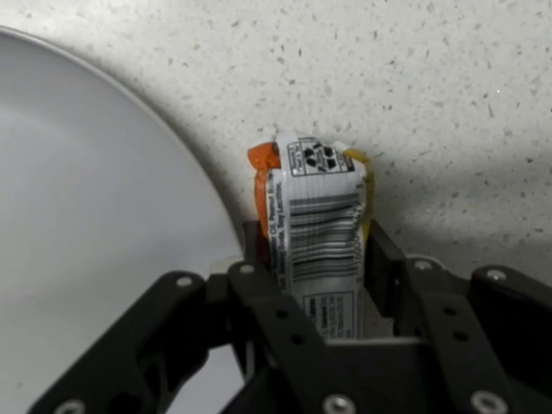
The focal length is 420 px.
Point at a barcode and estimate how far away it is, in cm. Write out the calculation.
Pixel: (324, 216)
Edges: (290, 238), (358, 235)
Apparent size = sqrt((358 - 290)^2 + (238 - 235)^2) = 68 px
Actual size ≈ 2.4 cm
Depth = focal length * actual size / apparent size = 420 * 2.4 / 68 = 14.8 cm
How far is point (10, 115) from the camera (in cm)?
18.6
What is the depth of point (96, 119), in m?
0.180
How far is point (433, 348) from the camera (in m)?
0.084
